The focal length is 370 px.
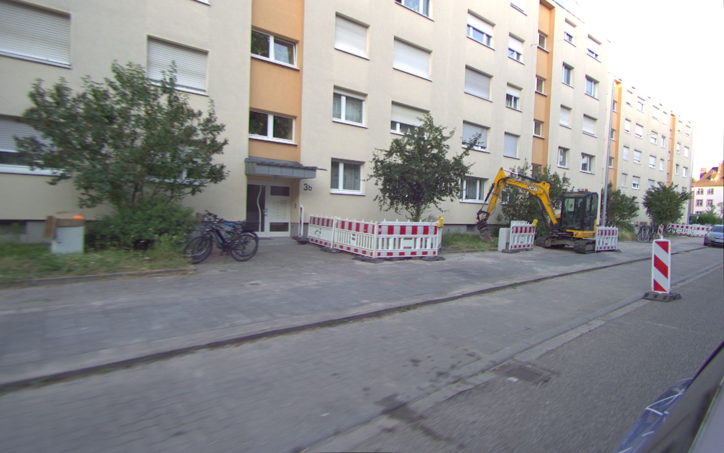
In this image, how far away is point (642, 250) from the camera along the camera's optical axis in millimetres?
17435

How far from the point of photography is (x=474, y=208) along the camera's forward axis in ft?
66.4

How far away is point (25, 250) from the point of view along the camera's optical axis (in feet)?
25.0

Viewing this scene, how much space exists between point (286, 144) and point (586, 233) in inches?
506

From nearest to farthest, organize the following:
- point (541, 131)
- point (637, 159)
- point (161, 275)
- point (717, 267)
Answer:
1. point (161, 275)
2. point (717, 267)
3. point (541, 131)
4. point (637, 159)

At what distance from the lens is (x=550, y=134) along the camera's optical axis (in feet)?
80.9

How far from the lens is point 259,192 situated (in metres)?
14.0

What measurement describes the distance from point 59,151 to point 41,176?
3330 mm

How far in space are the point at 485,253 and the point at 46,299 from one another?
12125 millimetres

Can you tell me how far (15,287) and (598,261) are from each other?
592 inches

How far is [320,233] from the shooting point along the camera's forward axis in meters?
12.8

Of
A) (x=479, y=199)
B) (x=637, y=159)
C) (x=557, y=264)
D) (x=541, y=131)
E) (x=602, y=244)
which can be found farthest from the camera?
(x=637, y=159)

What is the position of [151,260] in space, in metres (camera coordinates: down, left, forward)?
(0.78, 4.37, 7.95)

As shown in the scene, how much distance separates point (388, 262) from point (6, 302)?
24.7 ft

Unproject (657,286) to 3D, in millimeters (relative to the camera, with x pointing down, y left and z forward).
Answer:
(1290, -6254, 7785)

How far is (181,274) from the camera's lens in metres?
7.28

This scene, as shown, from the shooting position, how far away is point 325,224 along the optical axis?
12475mm

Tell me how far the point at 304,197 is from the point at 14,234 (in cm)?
820

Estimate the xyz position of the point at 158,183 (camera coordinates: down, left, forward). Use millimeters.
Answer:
(-926, 4963, 9352)

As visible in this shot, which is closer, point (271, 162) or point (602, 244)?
point (271, 162)

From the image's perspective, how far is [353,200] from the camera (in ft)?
51.1

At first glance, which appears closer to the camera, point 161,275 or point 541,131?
point 161,275

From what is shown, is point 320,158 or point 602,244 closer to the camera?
point 320,158
